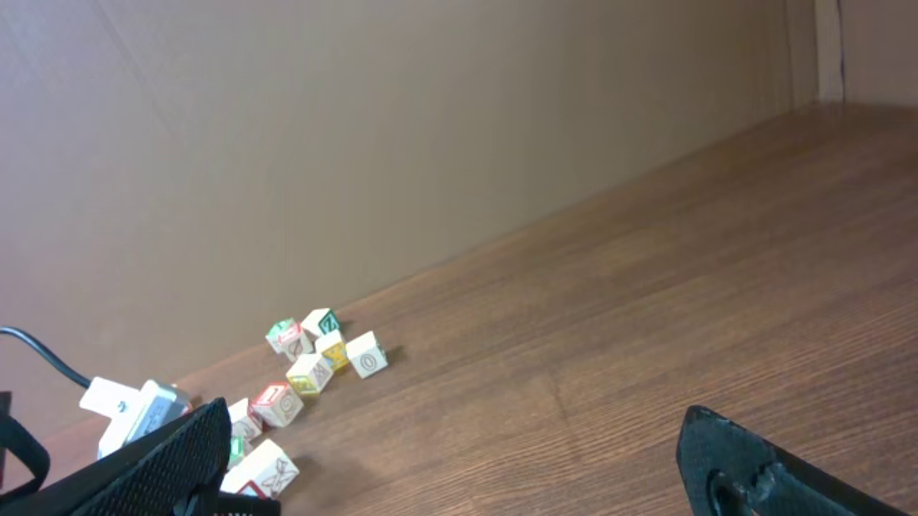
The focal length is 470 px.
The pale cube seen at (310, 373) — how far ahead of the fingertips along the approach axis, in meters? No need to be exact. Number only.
0.31
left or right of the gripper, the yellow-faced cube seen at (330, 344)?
left
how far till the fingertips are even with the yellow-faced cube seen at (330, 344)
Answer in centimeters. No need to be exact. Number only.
34
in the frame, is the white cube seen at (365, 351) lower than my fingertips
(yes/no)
no
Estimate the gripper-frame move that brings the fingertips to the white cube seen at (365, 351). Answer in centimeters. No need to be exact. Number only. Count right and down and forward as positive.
[-9, 21, 31]
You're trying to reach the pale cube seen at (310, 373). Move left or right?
left
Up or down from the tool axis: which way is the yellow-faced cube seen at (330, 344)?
down
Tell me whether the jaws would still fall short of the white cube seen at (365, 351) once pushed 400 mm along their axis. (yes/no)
no
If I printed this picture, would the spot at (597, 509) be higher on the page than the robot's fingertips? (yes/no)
no
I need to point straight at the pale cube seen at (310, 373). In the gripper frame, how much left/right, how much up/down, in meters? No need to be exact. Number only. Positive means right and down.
[-0.15, 0.23]
